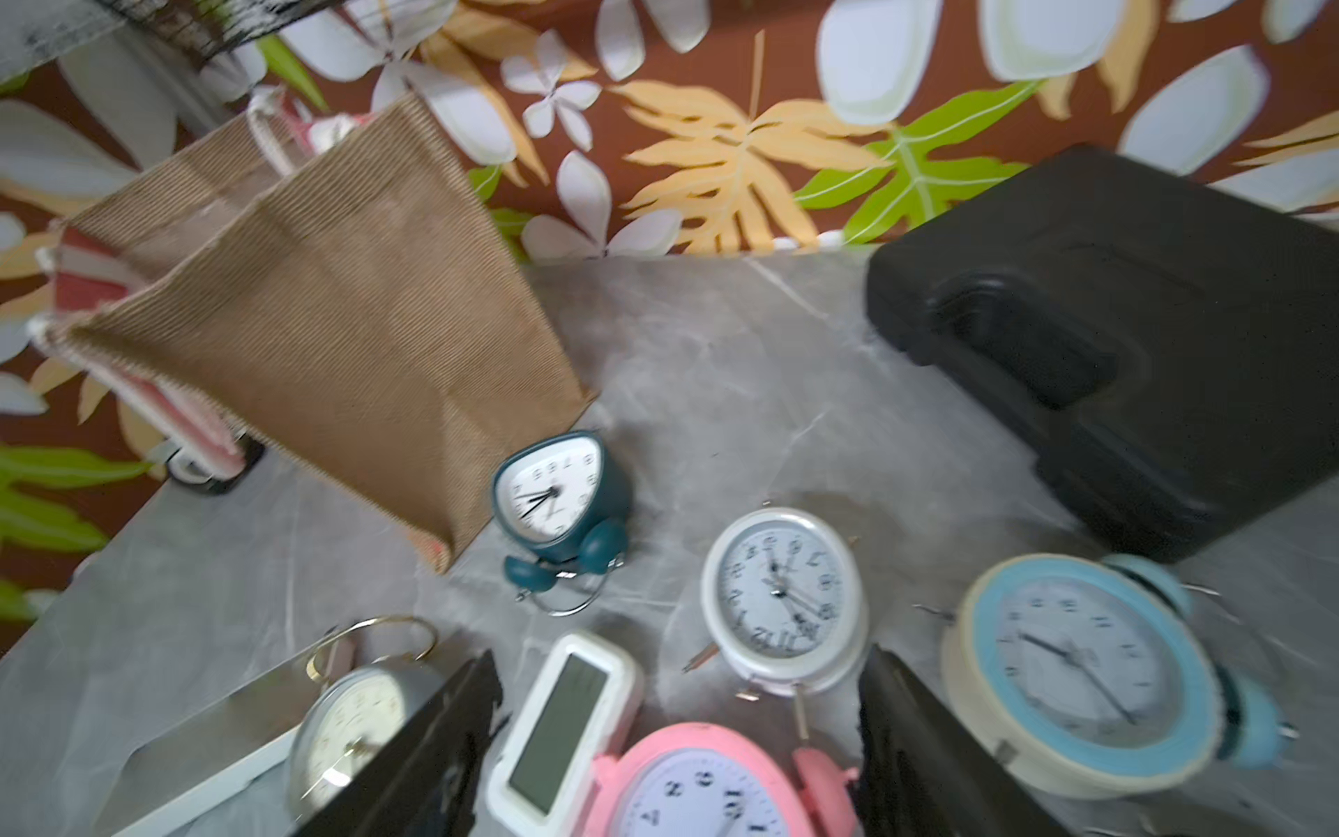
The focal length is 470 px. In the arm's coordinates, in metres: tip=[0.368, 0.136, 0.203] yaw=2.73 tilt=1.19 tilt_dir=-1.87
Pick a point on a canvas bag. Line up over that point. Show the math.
Canvas bag: at (337, 306)
Where the gripper would land: (763, 775)
Offset right in the picture ≈ -0.195 m
Offset up in the picture ≈ 0.189 m
Picture right, in the arm's axes = (cos(yaw), sin(yaw)) = (cos(2.73), sin(2.73)) = (-0.916, 0.400)
Picture up, in the arm's axes = (-sin(yaw), cos(yaw)) = (-0.400, -0.916)
Move = offset right * picture right + offset up * picture up = -0.195 * (-0.916, 0.400) + 0.189 * (-0.400, -0.916) = (0.103, -0.251) m
Target = tip + move = (0.368, 0.136) + (0.103, -0.251) = (0.471, -0.115) m
Distance to move = sqrt(0.103^2 + (-0.251)^2) = 0.271 m
Lined up to begin with (within 0.02 m)? 0.271 >= 0.02, so no
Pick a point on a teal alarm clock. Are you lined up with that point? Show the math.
Teal alarm clock: at (560, 486)
Where the gripper would land: (763, 775)
Offset right in the picture ≈ -0.120 m
Offset up in the picture ≈ 0.154 m
Picture right, in the arm's axes = (cos(yaw), sin(yaw)) = (cos(2.73), sin(2.73)) = (-0.916, 0.400)
Picture up, in the arm's axes = (-sin(yaw), cos(yaw)) = (-0.400, -0.916)
Move = offset right * picture right + offset up * picture up = -0.120 * (-0.916, 0.400) + 0.154 * (-0.400, -0.916) = (0.048, -0.189) m
Target = tip + move = (0.368, 0.136) + (0.048, -0.189) = (0.416, -0.053) m
Distance to move = sqrt(0.048^2 + (-0.189)^2) = 0.195 m
Lined up (within 0.02 m)? 0.195 >= 0.02, so no
